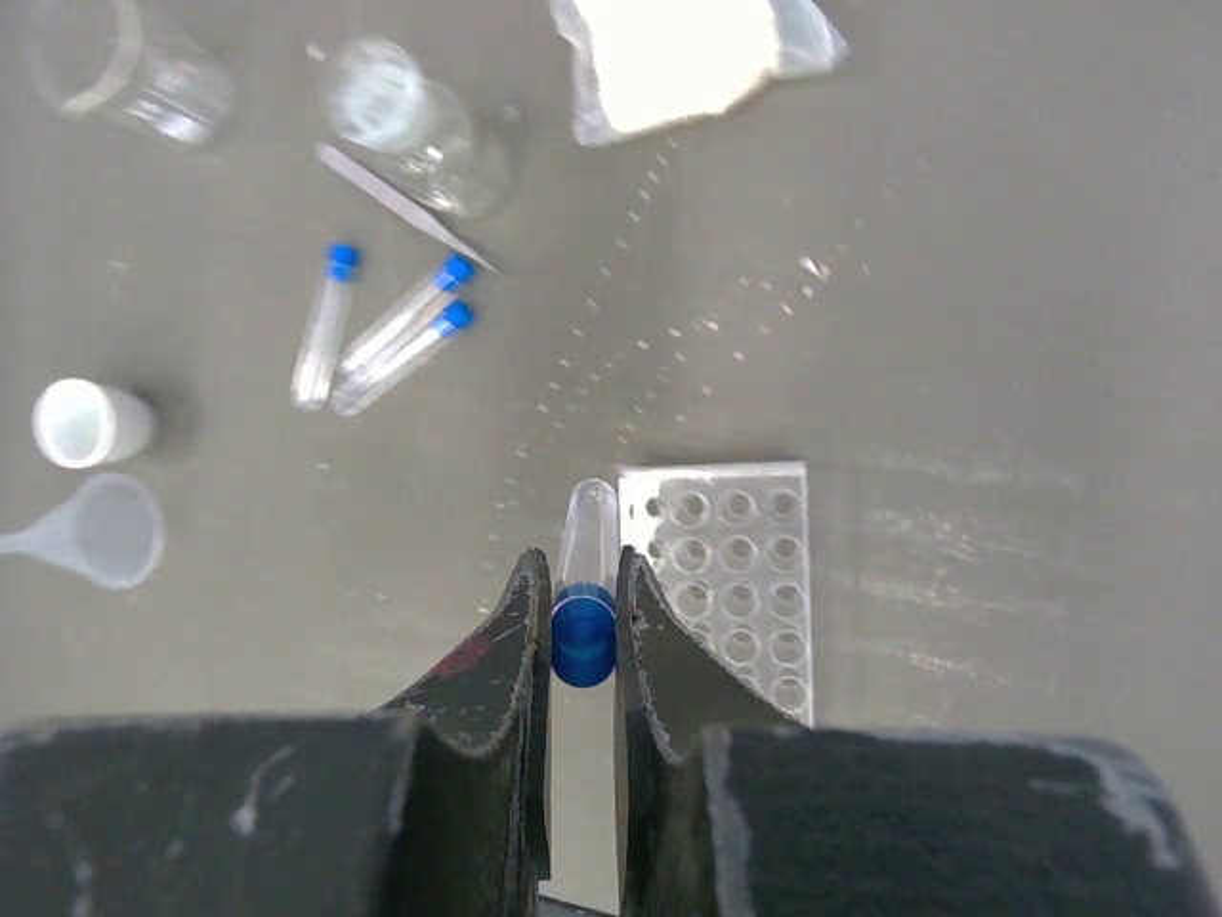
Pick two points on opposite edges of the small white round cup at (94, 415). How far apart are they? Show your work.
Real span ≈ 4.1 cm
Opposite edges: (94, 383), (94, 465)
Span in pixels = 465 − 383 = 82 px
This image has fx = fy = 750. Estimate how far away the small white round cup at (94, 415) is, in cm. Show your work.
Distance from the camera = focal length × real span ÷ span in pixels = 750 × 4.1 ÷ 82 = 37.5 cm
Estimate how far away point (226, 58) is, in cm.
39.2
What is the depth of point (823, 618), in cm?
33.0
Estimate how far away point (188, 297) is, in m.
0.400
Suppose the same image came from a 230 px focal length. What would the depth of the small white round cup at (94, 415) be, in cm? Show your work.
Distance from the camera = focal length × real span ÷ span in pixels = 230 × 4.1 ÷ 82 = 11.5 cm
